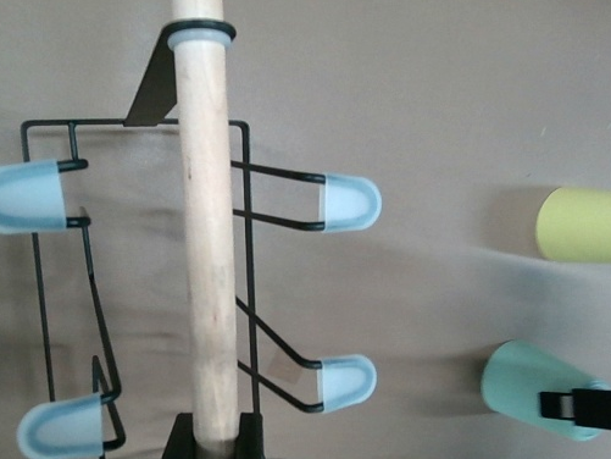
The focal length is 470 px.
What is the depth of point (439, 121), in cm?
40.7
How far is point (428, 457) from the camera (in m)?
0.456
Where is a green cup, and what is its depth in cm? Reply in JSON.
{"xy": [520, 371], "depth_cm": 42.6}
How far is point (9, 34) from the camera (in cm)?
28.7
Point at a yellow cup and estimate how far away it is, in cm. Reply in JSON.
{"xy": [584, 225], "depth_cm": 41.9}
